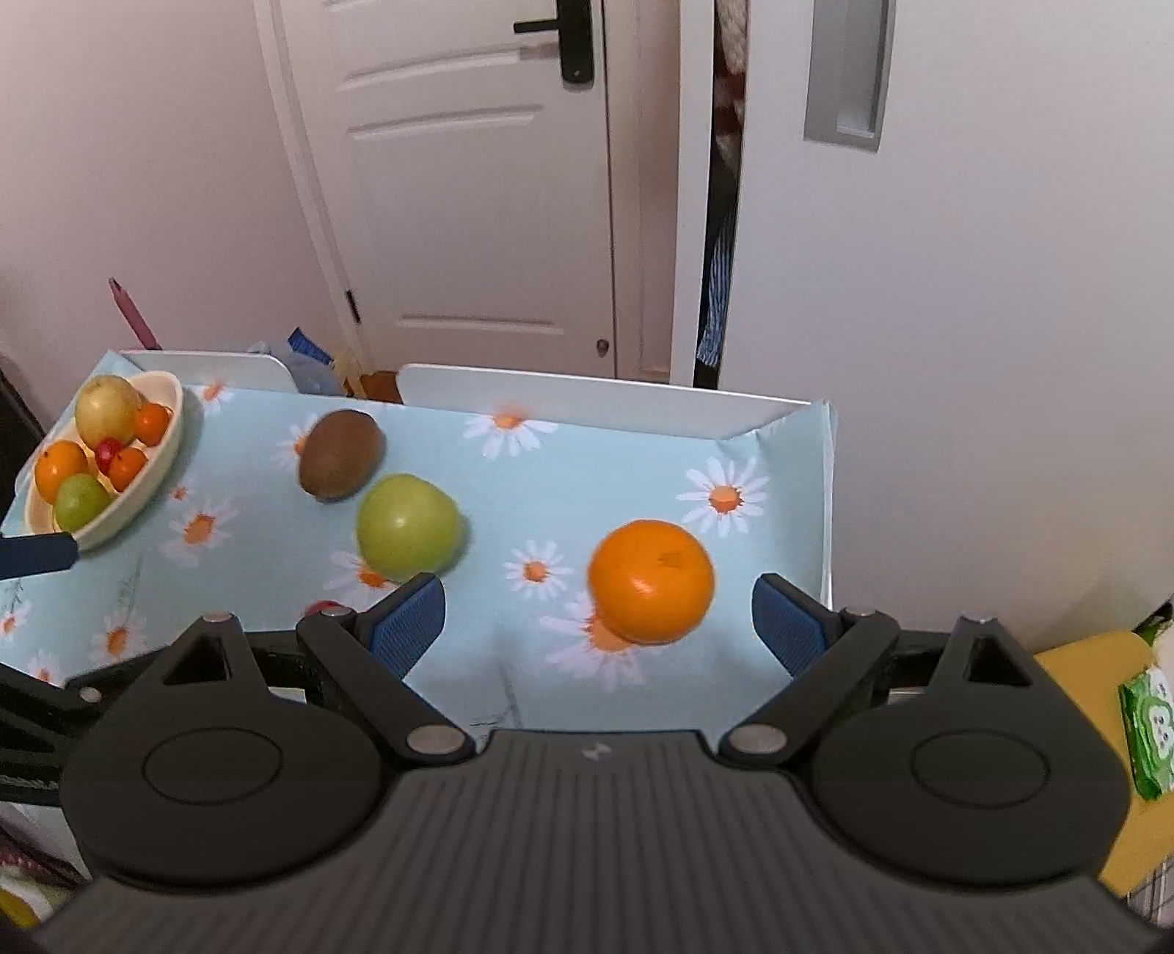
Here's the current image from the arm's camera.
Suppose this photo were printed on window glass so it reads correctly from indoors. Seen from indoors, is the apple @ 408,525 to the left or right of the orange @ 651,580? left
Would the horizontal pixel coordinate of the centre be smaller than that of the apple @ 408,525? no
